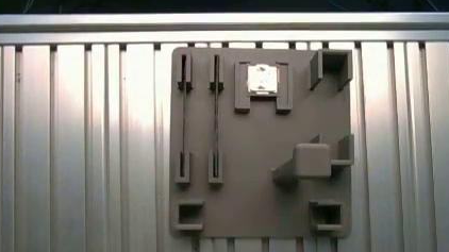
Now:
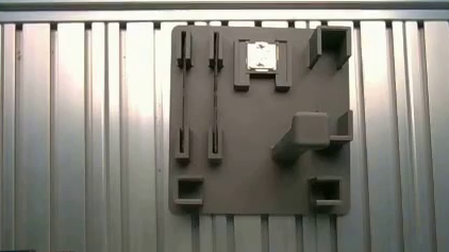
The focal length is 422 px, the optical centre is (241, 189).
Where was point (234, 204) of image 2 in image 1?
[235, 228]
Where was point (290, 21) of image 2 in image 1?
[291, 43]
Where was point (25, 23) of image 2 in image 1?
[24, 45]
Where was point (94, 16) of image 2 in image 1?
[93, 38]
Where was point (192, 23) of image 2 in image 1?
[192, 45]
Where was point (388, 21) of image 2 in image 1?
[390, 42]
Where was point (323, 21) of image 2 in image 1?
[325, 43]
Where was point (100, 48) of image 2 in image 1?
[100, 70]
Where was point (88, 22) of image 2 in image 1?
[88, 44]
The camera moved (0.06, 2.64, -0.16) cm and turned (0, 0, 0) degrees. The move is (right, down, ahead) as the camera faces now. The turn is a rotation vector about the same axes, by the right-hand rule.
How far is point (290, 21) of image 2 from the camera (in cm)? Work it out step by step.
Match in image 1: (291, 43)
Lens distortion: small
Corrected for the turn = (291, 43) rotated by (0, 0, 0) degrees = (291, 43)
Shift in y = 43 − 21 = 22 px
Pixels from centre = 43 − 189 = -146 px
Depth = (focal length × move down − pixels from centre × move ahead) / shift = (422 × 2.64 − (-146) × (-0.16)) / 22 = (1114.08 − 23.36) / 22 = 1090.72 / 22 = 49.6 cm
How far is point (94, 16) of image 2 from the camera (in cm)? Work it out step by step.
Match in image 1: (93, 38)
Lens distortion: small
Corrected for the turn = (93, 38) rotated by (0, 0, 0) degrees = (93, 38)
Shift in y = 38 − 16 = 22 px
Pixels from centre = 38 − 189 = -151 px
Depth = (focal length × move down − pixels from centre × move ahead) / shift = (422 × 2.64 − (-151) × (-0.16)) / 22 = (1114.08 − 24.16) / 22 = 1089.92 / 22 = 49.5 cm
